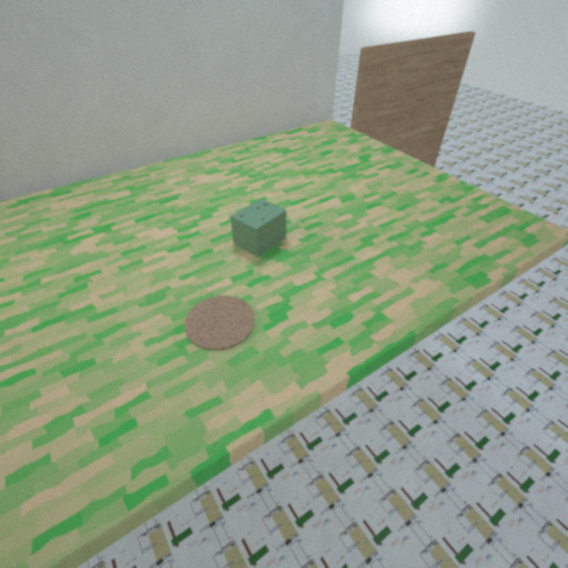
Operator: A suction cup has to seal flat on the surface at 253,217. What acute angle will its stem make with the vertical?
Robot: about 0 degrees
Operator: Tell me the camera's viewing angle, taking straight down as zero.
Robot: about 47 degrees
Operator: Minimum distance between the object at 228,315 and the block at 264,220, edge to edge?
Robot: about 9 cm
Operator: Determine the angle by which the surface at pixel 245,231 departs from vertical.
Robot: about 0 degrees
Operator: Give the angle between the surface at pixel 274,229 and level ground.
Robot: about 90 degrees
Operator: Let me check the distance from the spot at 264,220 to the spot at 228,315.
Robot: about 16 cm
